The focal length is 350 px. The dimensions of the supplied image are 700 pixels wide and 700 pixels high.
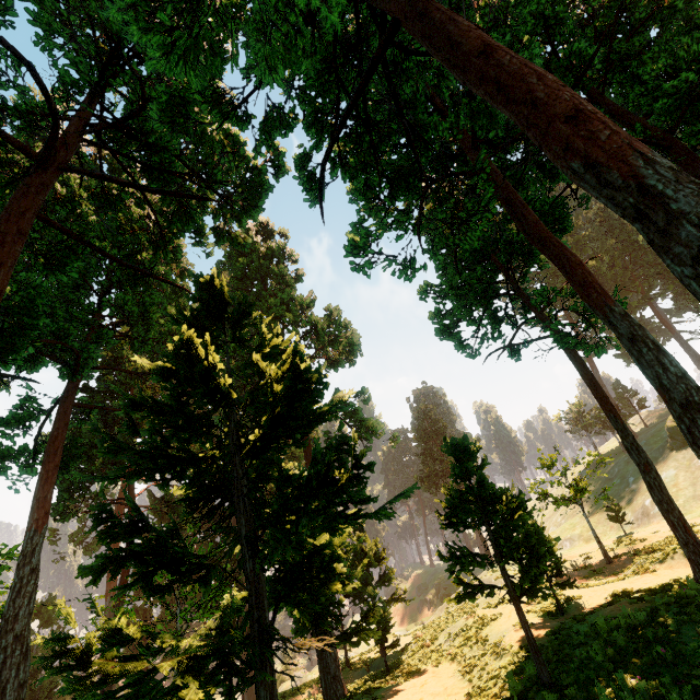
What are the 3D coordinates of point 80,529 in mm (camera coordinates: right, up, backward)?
(-34881, -23277, -45281)

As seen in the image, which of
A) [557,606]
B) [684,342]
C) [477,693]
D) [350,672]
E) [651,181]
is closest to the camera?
[651,181]

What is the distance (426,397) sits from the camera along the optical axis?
7931 centimetres

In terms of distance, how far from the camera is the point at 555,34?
1277cm

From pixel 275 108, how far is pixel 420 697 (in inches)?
777

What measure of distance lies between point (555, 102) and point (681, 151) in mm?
14578

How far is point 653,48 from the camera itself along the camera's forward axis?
1293 centimetres

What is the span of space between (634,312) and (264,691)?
73695 mm

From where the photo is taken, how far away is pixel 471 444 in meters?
10.9

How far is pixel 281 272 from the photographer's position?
70.3 feet

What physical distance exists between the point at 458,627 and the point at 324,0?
900 inches

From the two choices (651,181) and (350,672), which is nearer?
(651,181)

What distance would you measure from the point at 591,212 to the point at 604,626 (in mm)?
76403

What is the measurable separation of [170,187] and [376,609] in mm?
18567

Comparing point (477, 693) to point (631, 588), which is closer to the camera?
point (477, 693)

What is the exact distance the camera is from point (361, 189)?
31.4 feet

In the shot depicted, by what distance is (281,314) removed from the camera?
19.7 m

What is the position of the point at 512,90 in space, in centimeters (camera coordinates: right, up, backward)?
(165, 264, -355)

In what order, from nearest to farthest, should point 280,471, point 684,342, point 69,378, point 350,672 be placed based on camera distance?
point 280,471, point 69,378, point 350,672, point 684,342

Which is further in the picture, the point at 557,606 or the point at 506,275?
the point at 506,275

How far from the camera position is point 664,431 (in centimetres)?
4631

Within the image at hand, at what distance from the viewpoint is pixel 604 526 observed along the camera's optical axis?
38719mm

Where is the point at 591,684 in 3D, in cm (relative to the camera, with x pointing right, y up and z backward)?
(534, -740, -775)
